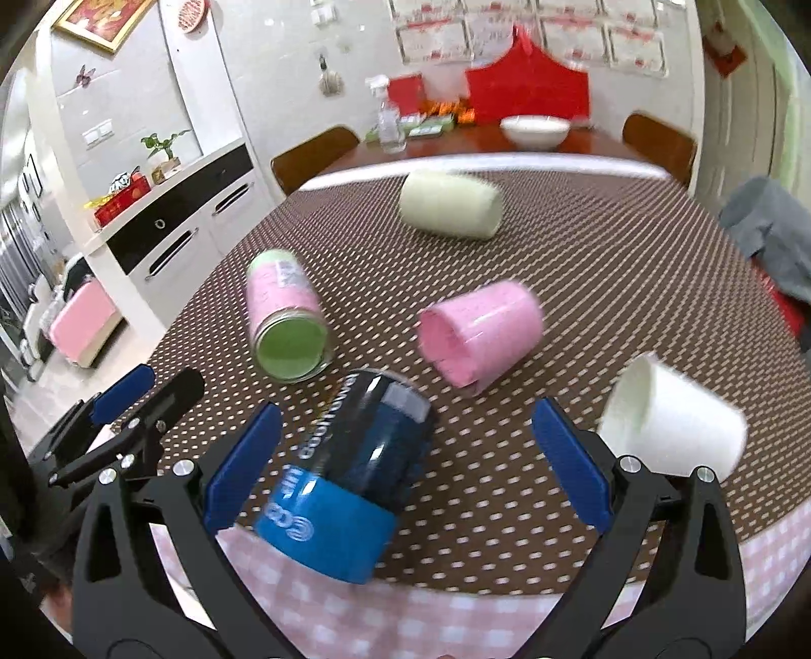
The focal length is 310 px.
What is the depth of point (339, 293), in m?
0.333
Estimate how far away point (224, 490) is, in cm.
6.4
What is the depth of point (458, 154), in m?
0.636
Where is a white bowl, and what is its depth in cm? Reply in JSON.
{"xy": [532, 130], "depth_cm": 55.4}
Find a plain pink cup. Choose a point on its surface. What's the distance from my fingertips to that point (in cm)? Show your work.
Where the fingertips would meet: at (409, 399), depth ≈ 12.9 cm
Plain pink cup: at (482, 330), depth ≈ 18.4 cm
Forward = object depth - fingertip depth = 18.4 - 12.9 = 5.5 cm
Right of the fingertips ≈ 4.4 cm
Down from the fingertips ≈ -2.6 cm
Total distance = √(forward² + right² + down²) = √(5.5² + 4.4² + (-2.6)²) = 7.5 cm
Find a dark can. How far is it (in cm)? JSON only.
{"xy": [355, 467], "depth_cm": 13.1}
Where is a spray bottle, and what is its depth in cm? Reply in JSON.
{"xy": [388, 124], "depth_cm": 71.5}
